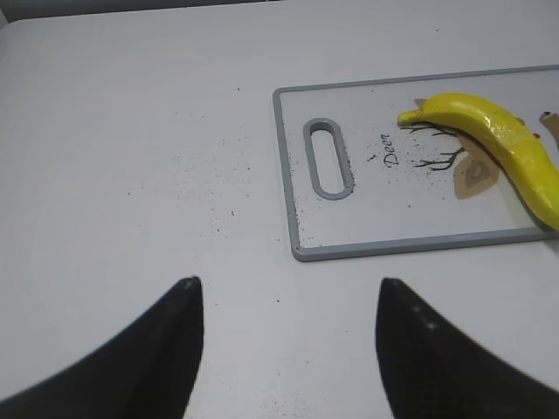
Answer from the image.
nearer the camera? the point at (x=538, y=76) or the point at (x=354, y=324)

The point at (x=354, y=324), by the look of it.

What's the camera's distance to the point at (x=515, y=376)?

Its depth is about 7.4 centimetres.

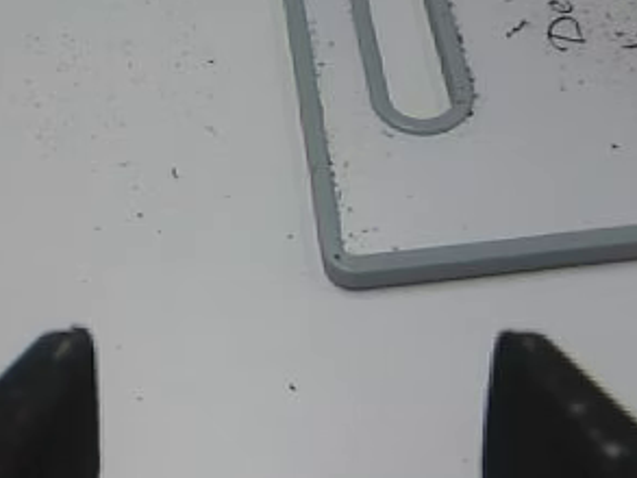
nearer the camera? the point at (x=135, y=279) or the point at (x=77, y=390)

The point at (x=77, y=390), by the look of it.

What's the camera's distance to the point at (x=314, y=57)?

Its depth is about 42.2 centimetres.

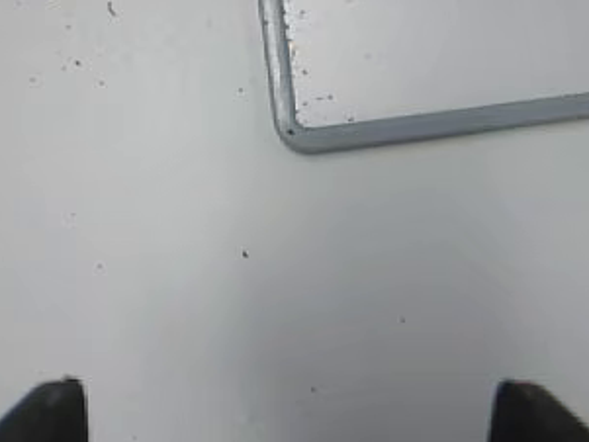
What's the camera's distance to the point at (x=165, y=12)?

Its depth is about 32.5 centimetres.

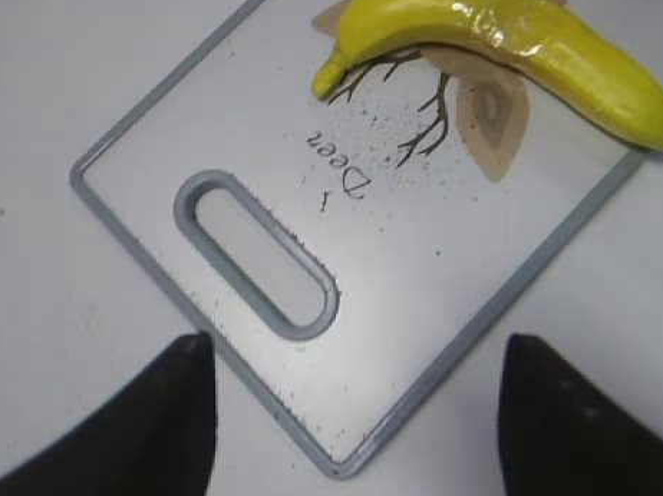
What's the camera's distance to the point at (x=587, y=433)?

Its depth is about 9.7 centimetres.

